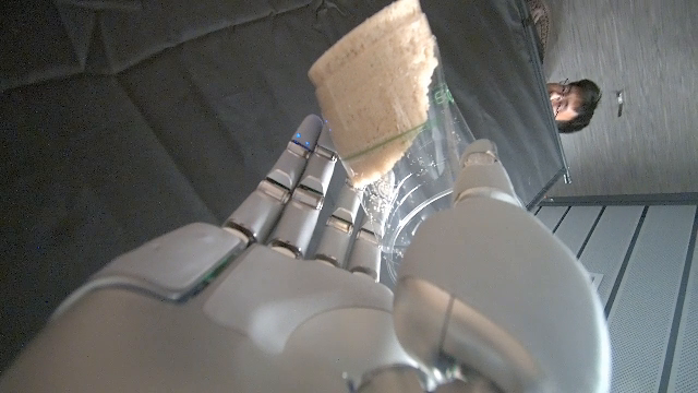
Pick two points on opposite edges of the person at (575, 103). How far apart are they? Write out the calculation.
True span ≈ 21.7 cm
Edge pixels: (572, 82), (579, 130)
Span in the image = √((579 − 572)² + (130 − 82)²) = 49 px
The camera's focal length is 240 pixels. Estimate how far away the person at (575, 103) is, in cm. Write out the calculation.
Distance from the camera = focal length × true span / span in the image = 240 × 21.7 / 49 = 106.3 cm
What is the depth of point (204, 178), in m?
0.424
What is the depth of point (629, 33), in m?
1.384
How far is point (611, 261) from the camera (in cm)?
148.3
